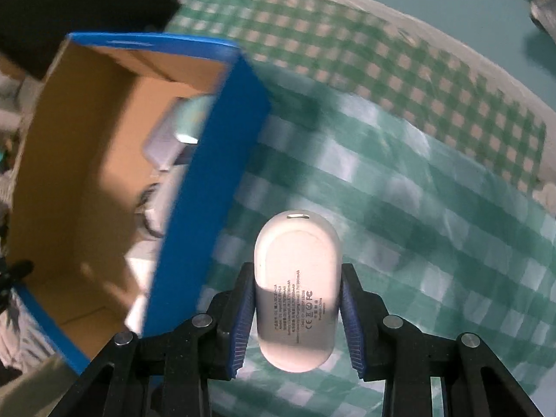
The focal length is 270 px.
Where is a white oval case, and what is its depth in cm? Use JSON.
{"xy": [294, 282], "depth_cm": 9.9}
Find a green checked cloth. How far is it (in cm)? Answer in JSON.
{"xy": [437, 235], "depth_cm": 22.8}
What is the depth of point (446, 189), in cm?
22.7
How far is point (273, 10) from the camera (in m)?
0.597
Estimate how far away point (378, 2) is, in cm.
50.7
